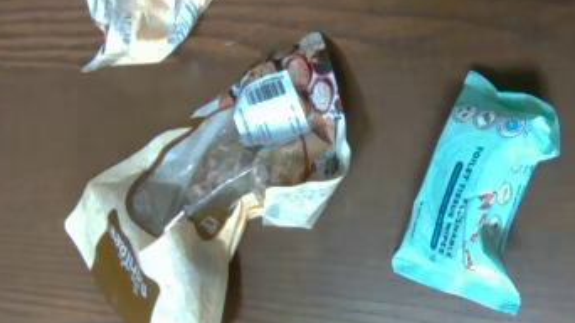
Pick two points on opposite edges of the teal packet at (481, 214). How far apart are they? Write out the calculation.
Physical size ≈ 11.4 cm
Opposite edges: (451, 293), (529, 94)
Apparent size = √((529 − 451)² + (293 − 94)²) = 214 px
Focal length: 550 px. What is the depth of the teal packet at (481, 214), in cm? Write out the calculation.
Distance from the camera = focal length × physical size / apparent size = 550 × 11.4 / 214 = 29.3 cm
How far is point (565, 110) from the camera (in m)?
0.316
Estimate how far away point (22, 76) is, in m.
0.401
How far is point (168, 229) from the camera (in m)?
0.311
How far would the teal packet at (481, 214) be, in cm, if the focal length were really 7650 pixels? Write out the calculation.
Distance from the camera = focal length × physical size / apparent size = 7650 × 11.4 / 214 = 407.5 cm
